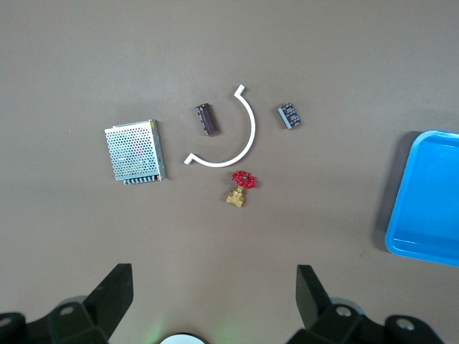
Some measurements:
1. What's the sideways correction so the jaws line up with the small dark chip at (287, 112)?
right: 0.120 meters
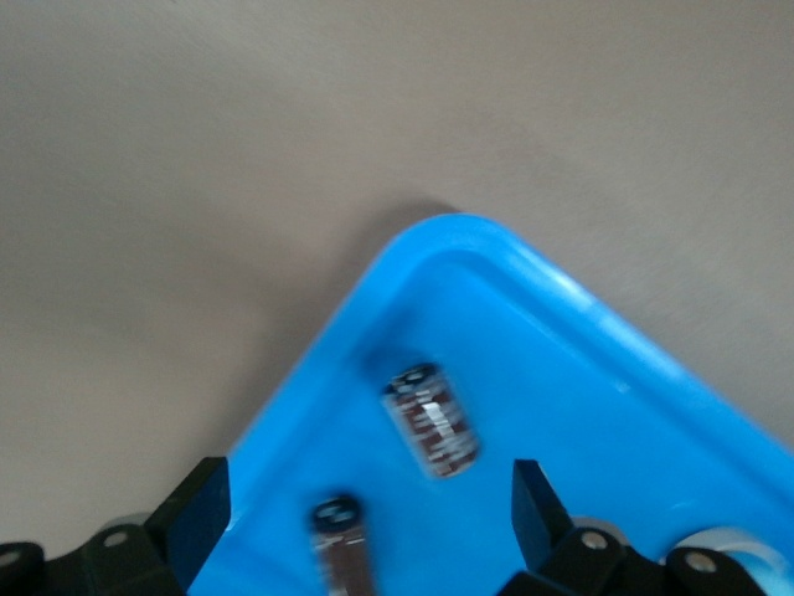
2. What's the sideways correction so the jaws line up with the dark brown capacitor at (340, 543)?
left: 0.019 meters
